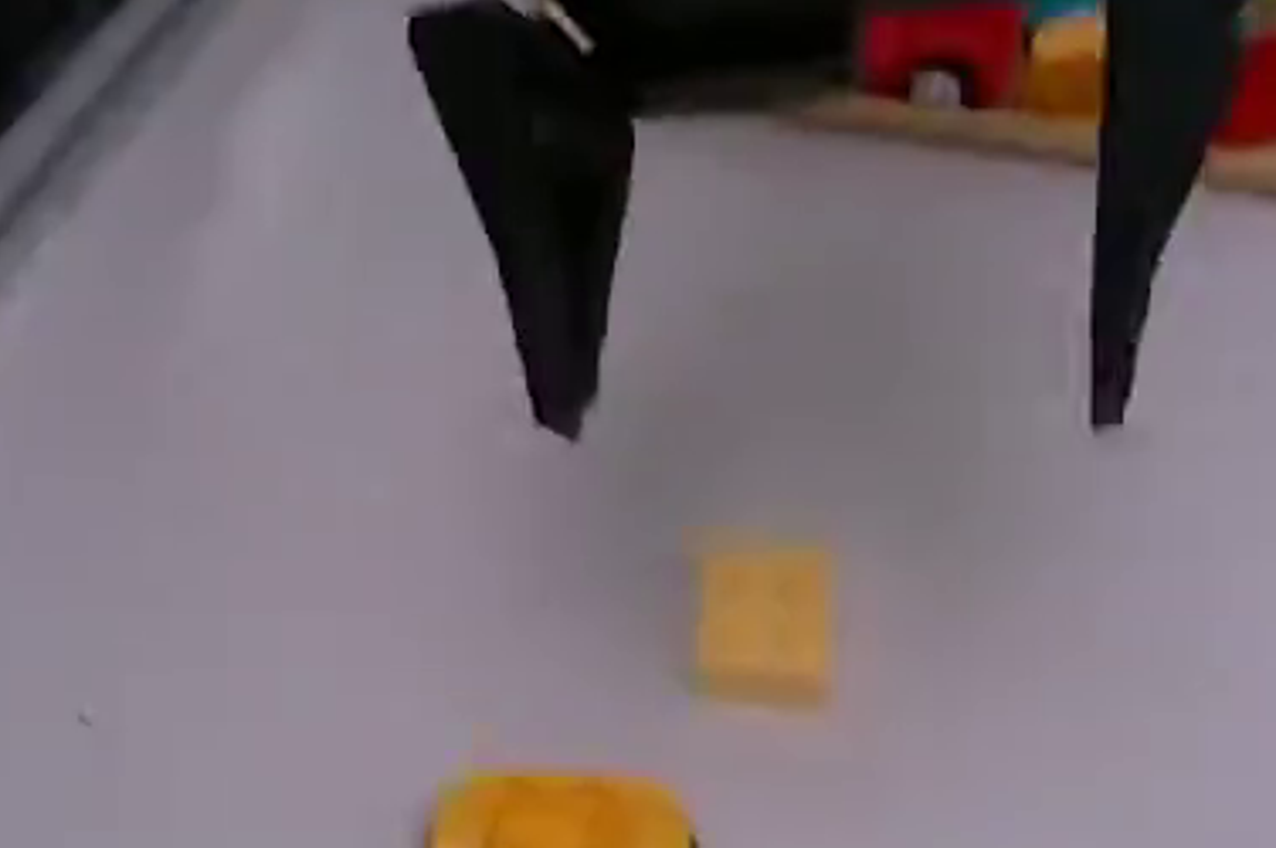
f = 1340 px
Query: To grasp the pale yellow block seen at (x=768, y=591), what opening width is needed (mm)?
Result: Approx. 33 mm.
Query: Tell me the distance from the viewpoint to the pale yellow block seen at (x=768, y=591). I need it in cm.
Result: Approx. 33.5 cm.
